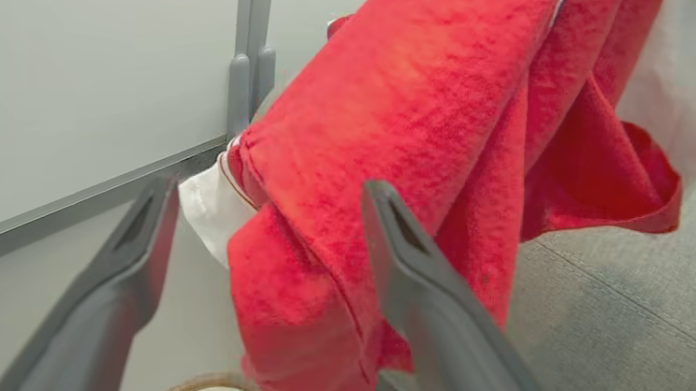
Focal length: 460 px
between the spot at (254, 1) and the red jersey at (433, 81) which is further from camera The spot at (254, 1).
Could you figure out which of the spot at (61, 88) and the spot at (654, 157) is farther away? The spot at (61, 88).
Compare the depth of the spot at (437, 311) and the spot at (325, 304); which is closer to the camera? The spot at (437, 311).
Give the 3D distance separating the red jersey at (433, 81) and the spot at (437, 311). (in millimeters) 84 millimetres.
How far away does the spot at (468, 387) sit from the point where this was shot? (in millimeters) 67 millimetres.
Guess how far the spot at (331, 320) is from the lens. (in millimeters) 139 millimetres.
